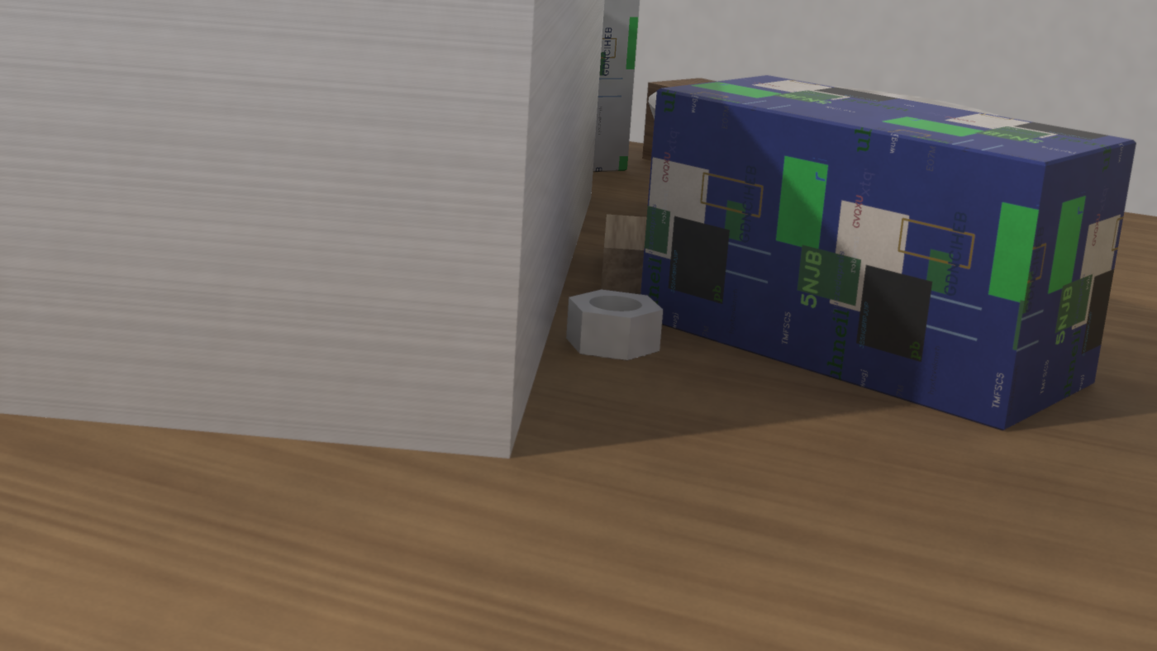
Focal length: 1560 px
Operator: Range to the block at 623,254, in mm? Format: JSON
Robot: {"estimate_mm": 533}
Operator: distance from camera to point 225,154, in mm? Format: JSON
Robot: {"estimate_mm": 372}
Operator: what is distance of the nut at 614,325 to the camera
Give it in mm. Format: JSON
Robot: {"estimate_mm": 465}
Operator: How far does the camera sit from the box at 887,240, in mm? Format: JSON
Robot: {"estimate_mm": 443}
